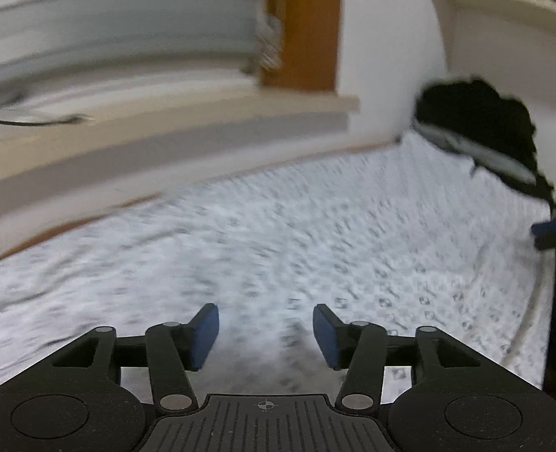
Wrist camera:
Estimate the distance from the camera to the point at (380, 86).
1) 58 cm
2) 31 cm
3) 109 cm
1)

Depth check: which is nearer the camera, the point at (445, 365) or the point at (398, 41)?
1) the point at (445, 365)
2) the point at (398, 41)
1)

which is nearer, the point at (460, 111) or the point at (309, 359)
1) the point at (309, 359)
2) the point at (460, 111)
1)

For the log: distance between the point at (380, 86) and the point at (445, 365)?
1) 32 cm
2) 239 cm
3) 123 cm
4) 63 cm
4)

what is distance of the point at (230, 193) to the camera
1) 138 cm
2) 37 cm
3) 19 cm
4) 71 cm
2)

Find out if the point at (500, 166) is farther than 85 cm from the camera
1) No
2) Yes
1)

